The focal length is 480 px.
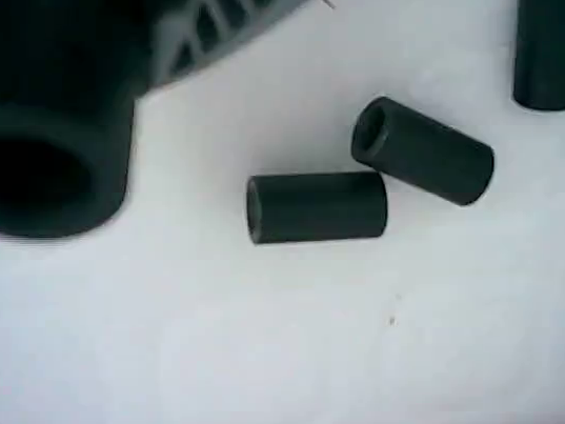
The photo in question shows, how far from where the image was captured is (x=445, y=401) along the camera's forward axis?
0.693 ft

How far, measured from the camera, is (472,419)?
0.213m

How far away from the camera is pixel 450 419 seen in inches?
8.38

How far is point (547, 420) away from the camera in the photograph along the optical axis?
0.701ft
